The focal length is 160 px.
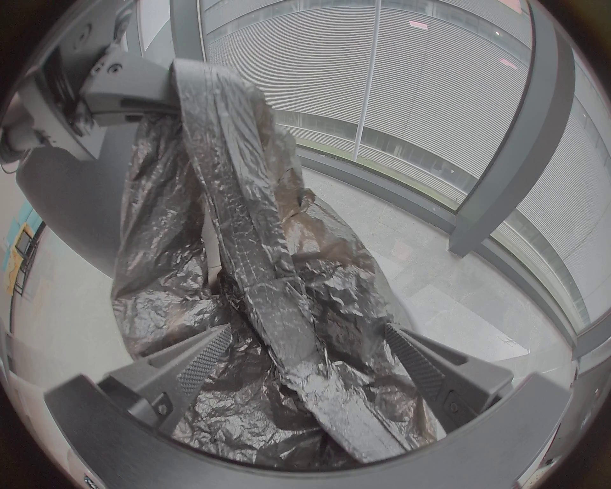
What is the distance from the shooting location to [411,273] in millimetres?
399

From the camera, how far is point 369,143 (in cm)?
53.5

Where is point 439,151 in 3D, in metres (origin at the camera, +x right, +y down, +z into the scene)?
(0.439, -0.304, 0.402)

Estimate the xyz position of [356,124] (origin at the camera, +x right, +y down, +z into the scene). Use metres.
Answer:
(0.190, -0.441, 0.509)

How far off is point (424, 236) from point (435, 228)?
0.276ft

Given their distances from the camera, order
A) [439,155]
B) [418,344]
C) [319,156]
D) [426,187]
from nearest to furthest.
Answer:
1. [418,344]
2. [439,155]
3. [426,187]
4. [319,156]

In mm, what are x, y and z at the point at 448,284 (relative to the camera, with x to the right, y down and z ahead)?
(413, 113, 376)

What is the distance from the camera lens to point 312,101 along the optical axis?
1.716 ft

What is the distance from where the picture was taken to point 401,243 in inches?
18.06

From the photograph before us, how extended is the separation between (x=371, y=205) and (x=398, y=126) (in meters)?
0.292

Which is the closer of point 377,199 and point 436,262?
point 436,262

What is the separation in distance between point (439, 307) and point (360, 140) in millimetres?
609

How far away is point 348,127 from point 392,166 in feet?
0.727

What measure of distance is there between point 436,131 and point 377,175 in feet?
0.880

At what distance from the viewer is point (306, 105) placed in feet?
1.809

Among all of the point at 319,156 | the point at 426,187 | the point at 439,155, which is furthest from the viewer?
the point at 319,156

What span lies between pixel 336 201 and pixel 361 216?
0.334ft

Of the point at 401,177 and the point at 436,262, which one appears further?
the point at 401,177

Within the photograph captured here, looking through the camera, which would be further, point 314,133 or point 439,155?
point 314,133

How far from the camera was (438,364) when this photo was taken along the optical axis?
0.146ft

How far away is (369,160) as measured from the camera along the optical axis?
1.927 feet

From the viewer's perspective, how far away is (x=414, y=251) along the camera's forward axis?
0.442 metres

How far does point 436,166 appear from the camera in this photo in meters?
0.438
